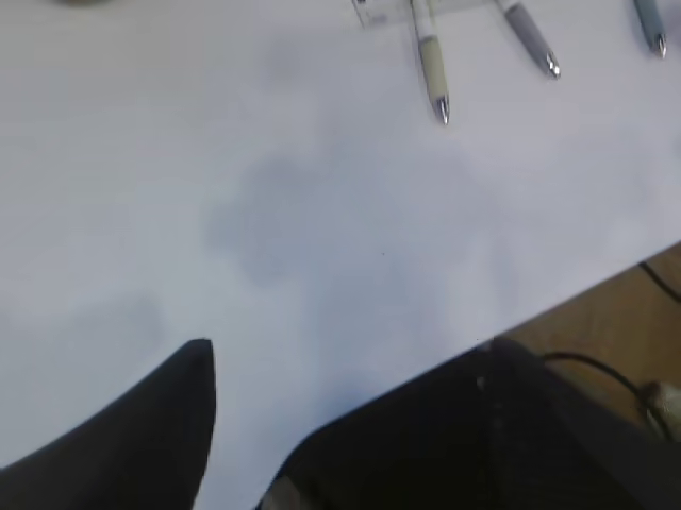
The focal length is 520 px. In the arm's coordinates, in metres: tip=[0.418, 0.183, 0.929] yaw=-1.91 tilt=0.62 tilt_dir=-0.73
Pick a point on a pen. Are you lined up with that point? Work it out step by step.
Pen: pixel (429, 45)
Where the gripper would land if lowered vertically: (265, 358)
Gap right in the picture ≈ 0.092 m
Gap up in the picture ≈ 0.187 m
Picture right, in the arm's axes = (cos(yaw), sin(yaw)) = (cos(-1.91), sin(-1.91)) = (-0.333, -0.943)
Picture up, in the arm's axes = (-sin(yaw), cos(yaw)) = (0.943, -0.333)
Move = gap right × picture right + gap up × picture up = 0.092 × (-0.333, -0.943) + 0.187 × (0.943, -0.333) = (0.146, -0.149) m
New position = tip + move = (0.418, 0.183) + (0.146, -0.149) = (0.564, 0.034) m
Distance to move = √(0.146² + (-0.149)²) = 0.209 m
Lined up (within 0.02 m)? 0.209 ≥ 0.02, so no
